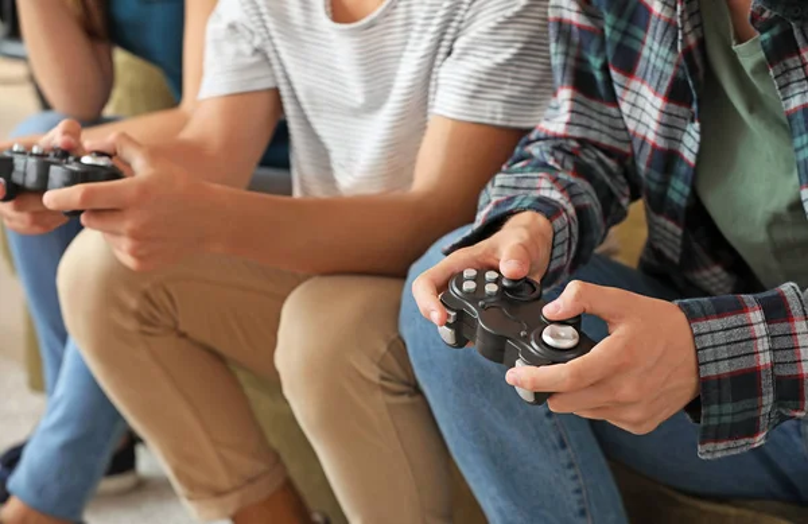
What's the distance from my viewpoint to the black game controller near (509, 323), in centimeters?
Estimated at 130.7 centimeters.
